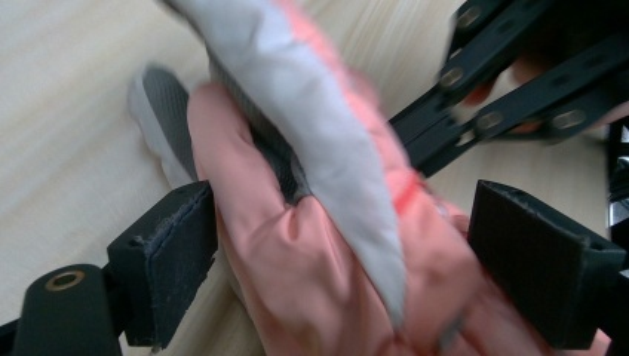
> What's the depth of the surface at (278, 140) in this frame?
1: 13 centimeters 2: 28 centimeters 3: 9 centimeters 4: 19 centimeters
3: 9 centimeters
> Quick one: the surface at (82, 186) nearer the lens than the surface at (338, 101)?
1: Yes 2: No
2: No
> Where along the depth axis is the glove at (297, 289), counting from the camera?
1: 5 centimeters 2: 17 centimeters 3: 8 centimeters 4: 12 centimeters
3: 8 centimeters
> how far away is the glove at (297, 289) from the surface at (603, 180)
1: 14 centimeters 2: 28 centimeters
2: 28 centimeters
